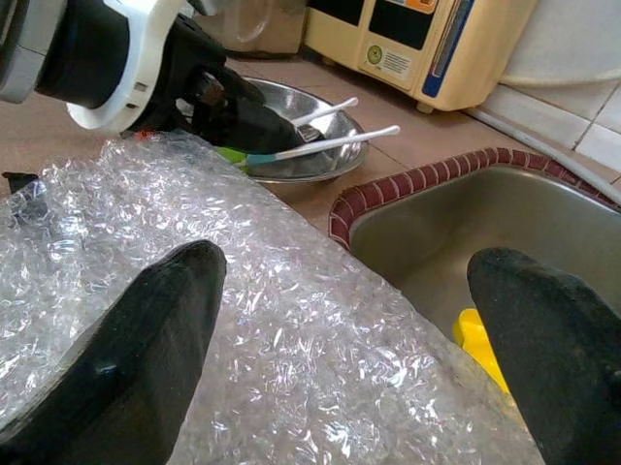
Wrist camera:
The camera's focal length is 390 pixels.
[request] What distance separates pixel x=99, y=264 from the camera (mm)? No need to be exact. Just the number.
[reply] 130
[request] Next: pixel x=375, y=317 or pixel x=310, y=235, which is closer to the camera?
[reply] pixel x=375, y=317
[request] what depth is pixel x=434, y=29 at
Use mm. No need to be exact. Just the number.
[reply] 362
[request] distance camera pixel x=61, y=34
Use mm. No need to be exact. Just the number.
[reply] 135
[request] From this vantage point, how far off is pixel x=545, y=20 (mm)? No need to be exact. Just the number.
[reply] 431
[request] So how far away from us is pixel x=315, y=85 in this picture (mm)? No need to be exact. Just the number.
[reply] 425
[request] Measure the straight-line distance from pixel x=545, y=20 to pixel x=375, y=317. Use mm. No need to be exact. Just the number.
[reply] 477
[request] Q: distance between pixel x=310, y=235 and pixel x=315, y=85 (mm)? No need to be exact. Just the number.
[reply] 321
